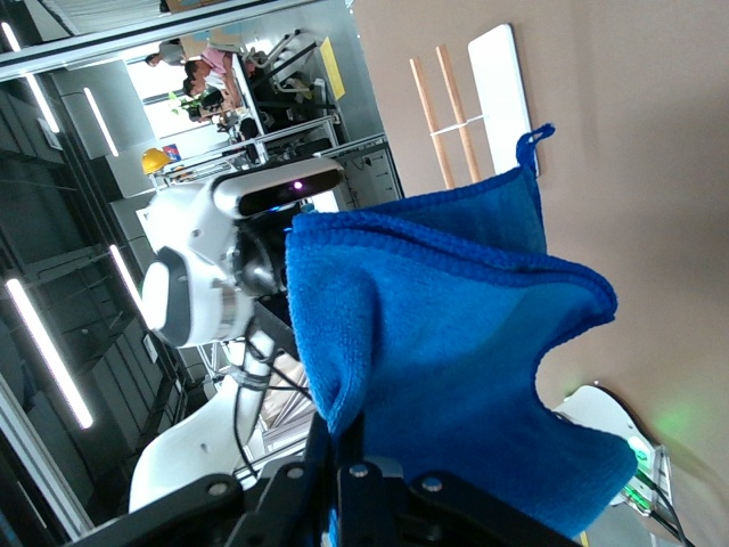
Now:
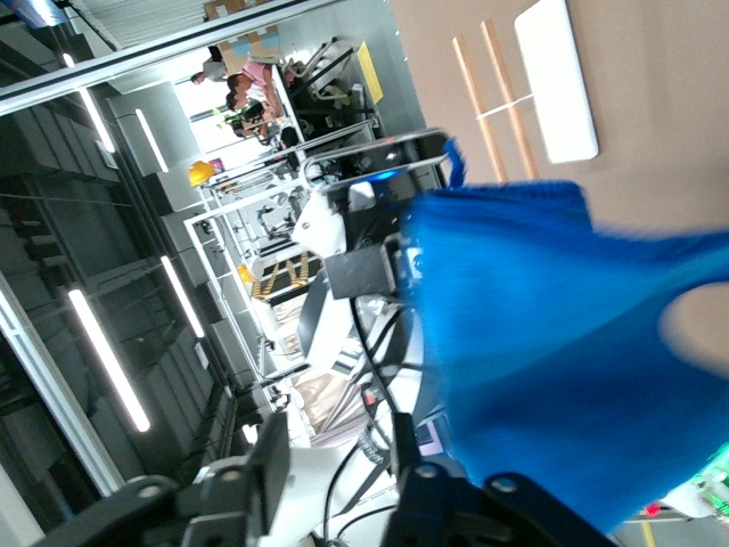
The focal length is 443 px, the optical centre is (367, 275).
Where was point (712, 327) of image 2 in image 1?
[628, 339]
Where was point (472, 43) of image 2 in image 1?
[429, 61]
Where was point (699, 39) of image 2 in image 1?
[621, 88]
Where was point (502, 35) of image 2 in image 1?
[456, 60]
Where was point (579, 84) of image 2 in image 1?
[522, 113]
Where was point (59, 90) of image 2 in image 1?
[4, 75]
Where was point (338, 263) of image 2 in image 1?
moved
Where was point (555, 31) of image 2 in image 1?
[503, 61]
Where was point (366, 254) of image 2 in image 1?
moved
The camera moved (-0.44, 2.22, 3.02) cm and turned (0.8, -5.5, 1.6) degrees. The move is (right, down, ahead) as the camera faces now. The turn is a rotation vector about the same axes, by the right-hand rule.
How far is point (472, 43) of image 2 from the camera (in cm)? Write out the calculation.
Match in image 1: (429, 61)
Lens distortion: small
With the camera's turn undone = (429, 61) rotated by (-0.8, 5.5, -1.6) degrees = (466, 63)
Parallax in y = 63 − 43 = 20 px
Pixels from centre = 63 − 275 = -212 px
Depth = (focal length × move down − pixels from centre × move ahead) / parallax = (443 × 2.22 − (-212) × 3.02) / 20 = (983.46 − (-640.24)) / 20 = 1623.7 / 20 = 81.2 cm
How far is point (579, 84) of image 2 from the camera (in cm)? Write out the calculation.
Match in image 1: (522, 113)
Lens distortion: small
With the camera's turn undone = (522, 113) rotated by (-0.8, 5.5, -1.6) degrees = (566, 109)
Parallax in y = 109 − 84 = 25 px
Pixels from centre = 109 − 275 = -166 px
Depth = (focal length × move down − pixels from centre × move ahead) / parallax = (443 × 2.22 − (-166) × 3.02) / 25 = (983.46 − (-501.32)) / 25 = 1484.78 / 25 = 59.4 cm
